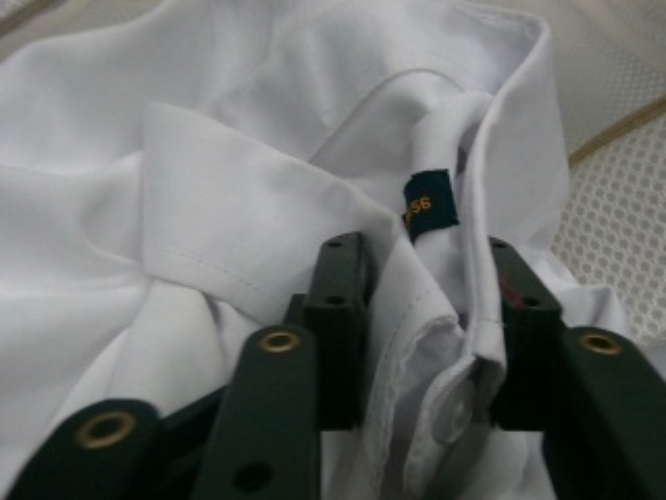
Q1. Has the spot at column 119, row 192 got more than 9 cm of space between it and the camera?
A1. yes

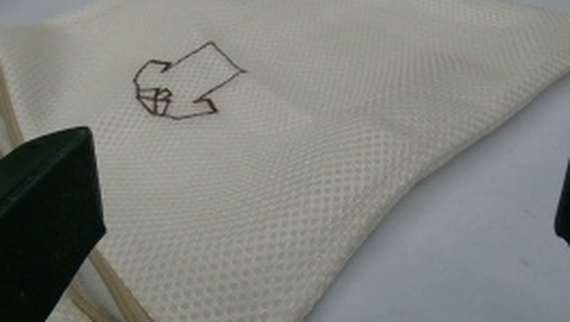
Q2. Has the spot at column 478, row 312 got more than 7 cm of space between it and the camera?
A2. yes

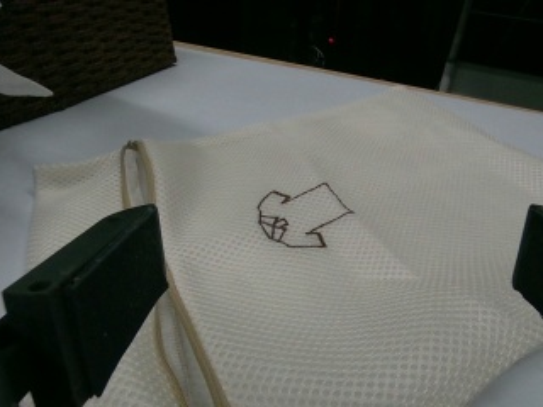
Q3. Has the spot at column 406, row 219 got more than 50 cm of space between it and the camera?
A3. no

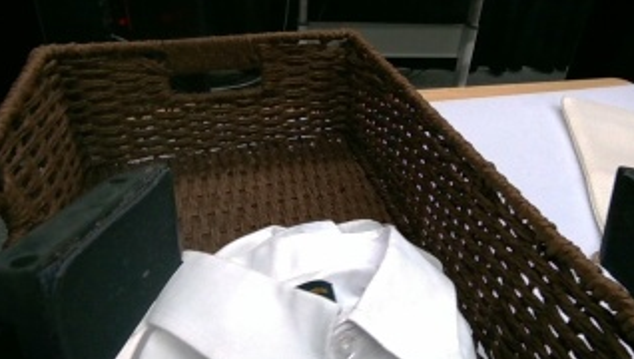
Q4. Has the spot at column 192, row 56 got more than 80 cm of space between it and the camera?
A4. no

